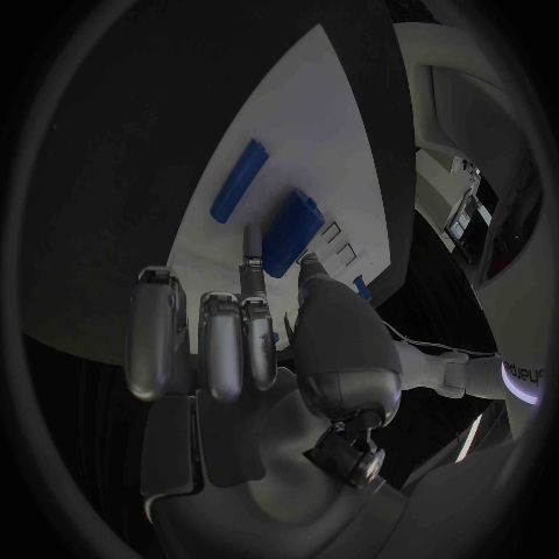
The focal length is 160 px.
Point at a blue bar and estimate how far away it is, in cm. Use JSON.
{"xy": [361, 288], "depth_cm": 26.4}
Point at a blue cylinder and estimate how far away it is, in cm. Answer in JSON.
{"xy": [299, 218], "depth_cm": 11.2}
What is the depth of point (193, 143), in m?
0.078
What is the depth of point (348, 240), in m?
0.198
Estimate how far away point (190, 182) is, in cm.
9.4
